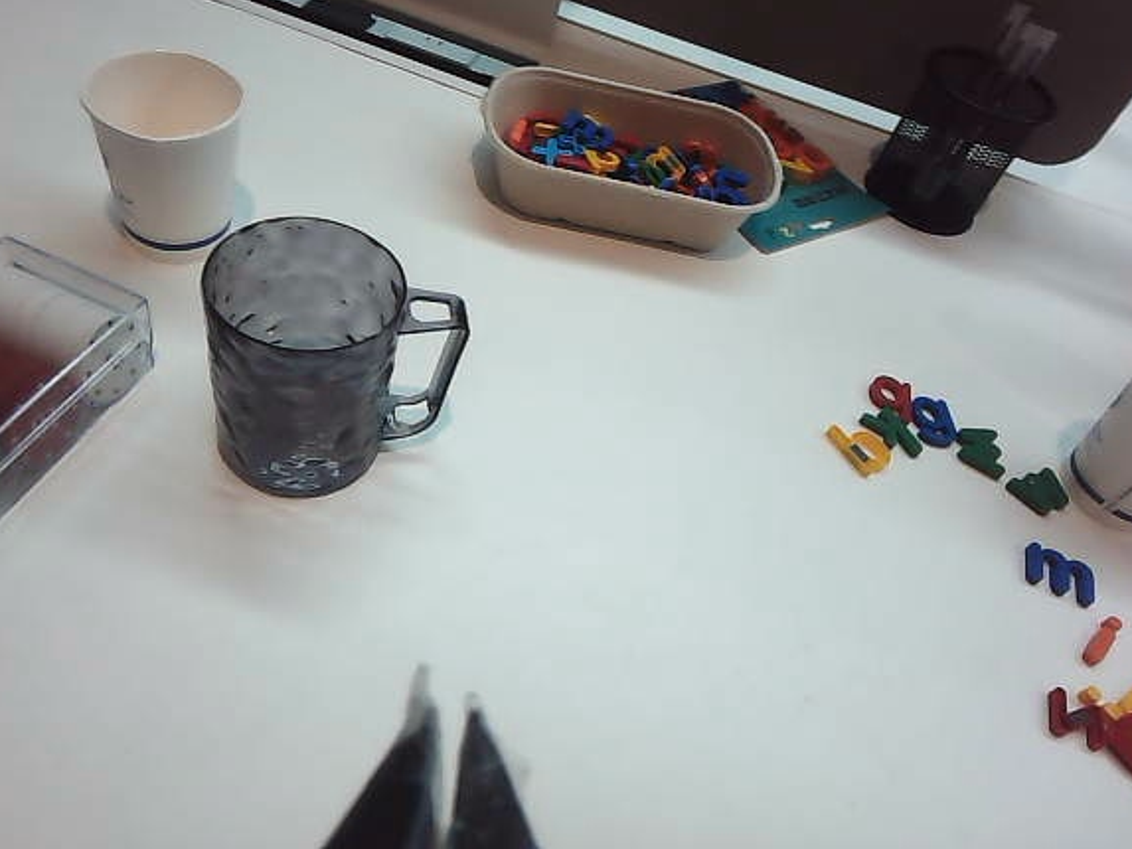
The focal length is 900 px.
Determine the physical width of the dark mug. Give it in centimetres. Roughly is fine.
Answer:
10 cm
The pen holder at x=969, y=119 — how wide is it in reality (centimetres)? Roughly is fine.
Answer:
7 cm
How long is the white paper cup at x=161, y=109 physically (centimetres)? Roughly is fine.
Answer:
10 cm
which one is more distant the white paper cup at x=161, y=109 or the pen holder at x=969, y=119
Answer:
The pen holder
